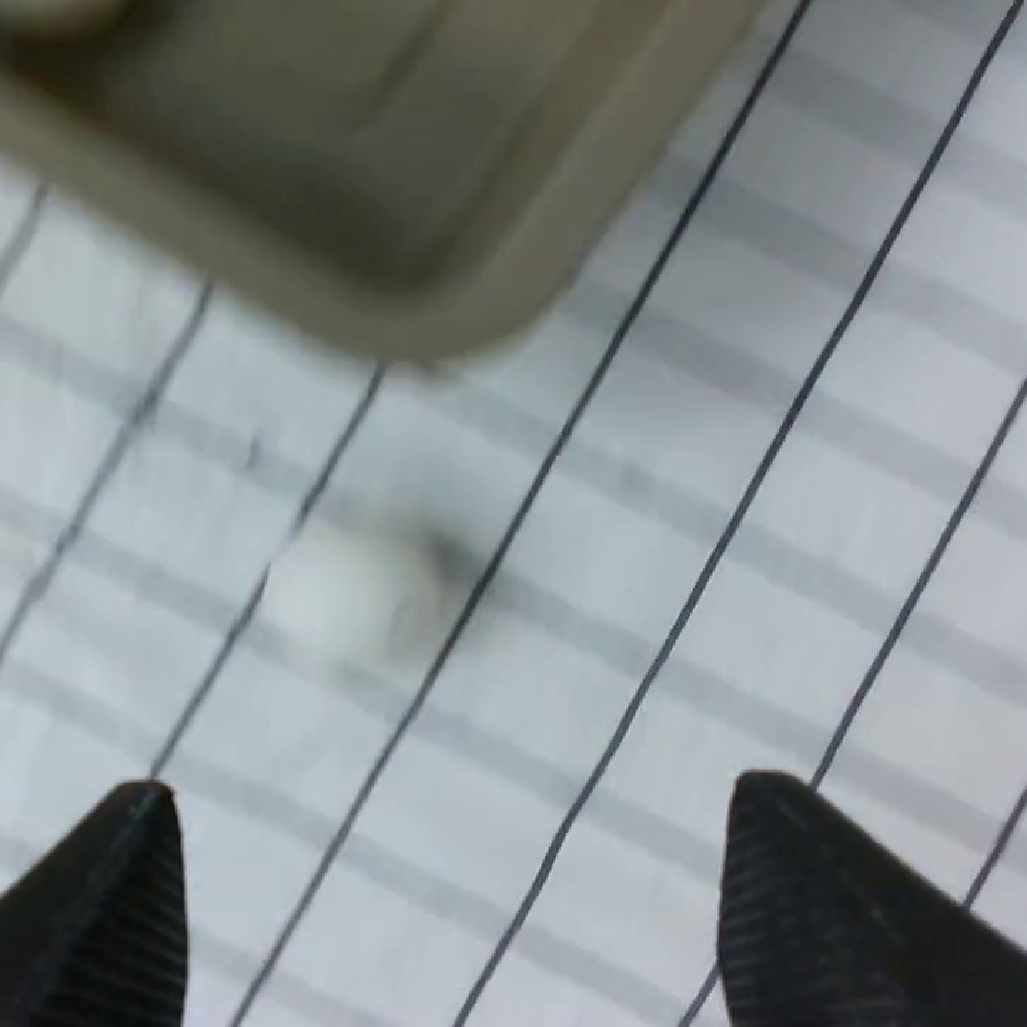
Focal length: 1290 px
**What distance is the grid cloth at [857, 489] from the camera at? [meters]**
About 0.331 meters from the camera.

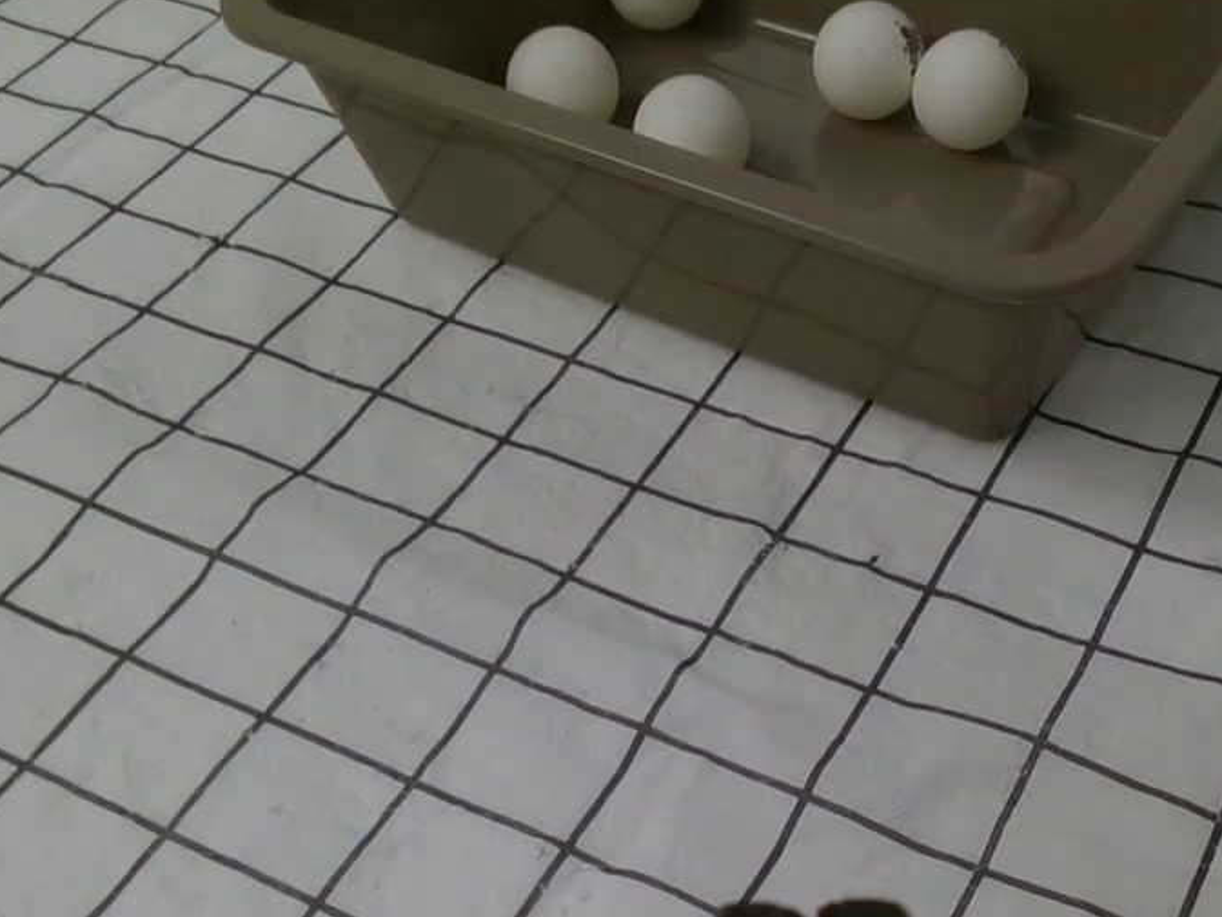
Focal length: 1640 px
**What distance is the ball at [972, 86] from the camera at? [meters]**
About 0.581 meters from the camera.

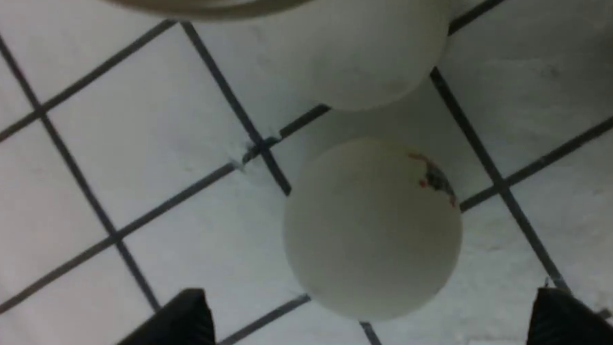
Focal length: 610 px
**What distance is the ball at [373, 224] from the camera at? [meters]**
About 0.116 meters from the camera.

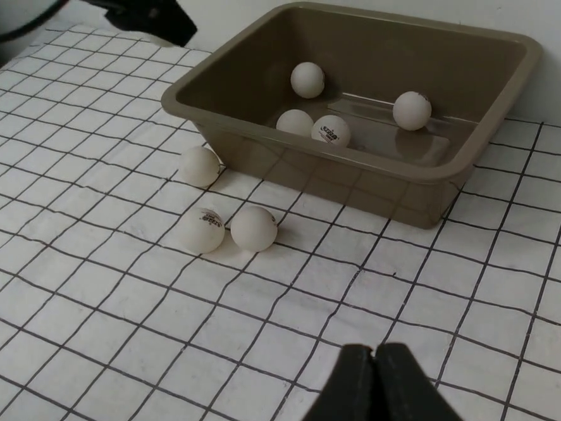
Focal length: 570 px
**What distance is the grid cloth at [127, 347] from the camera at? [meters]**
About 0.464 meters from the camera.

